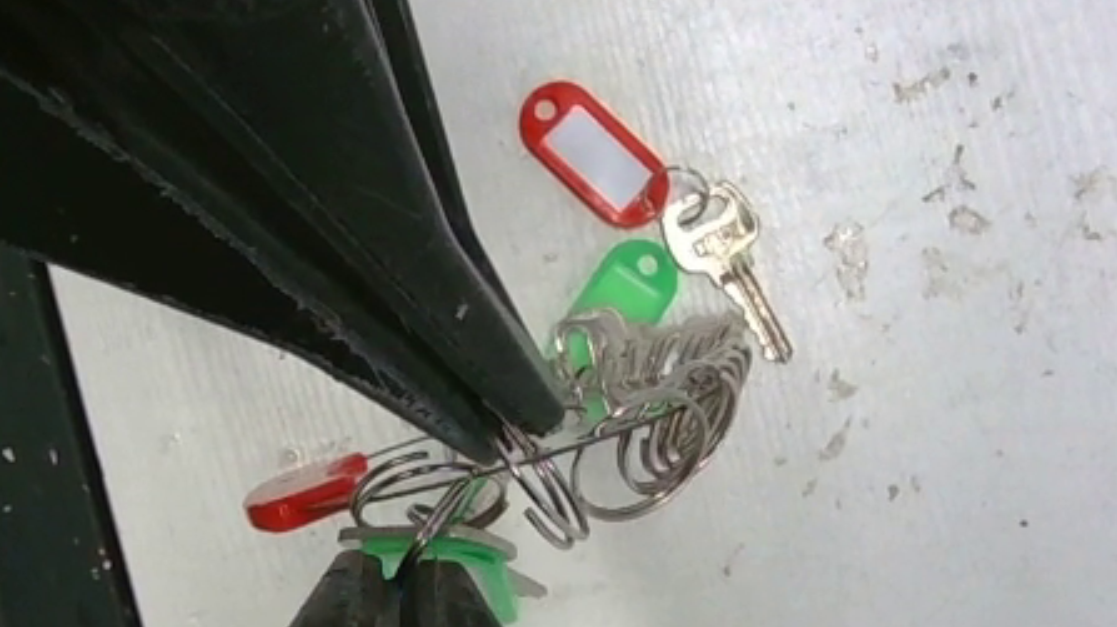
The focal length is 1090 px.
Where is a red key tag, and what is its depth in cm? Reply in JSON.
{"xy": [578, 141], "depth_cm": 30.5}
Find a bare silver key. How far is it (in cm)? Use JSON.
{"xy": [710, 221], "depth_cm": 30.3}
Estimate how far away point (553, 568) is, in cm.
31.5
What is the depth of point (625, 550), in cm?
31.2
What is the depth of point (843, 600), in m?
0.305
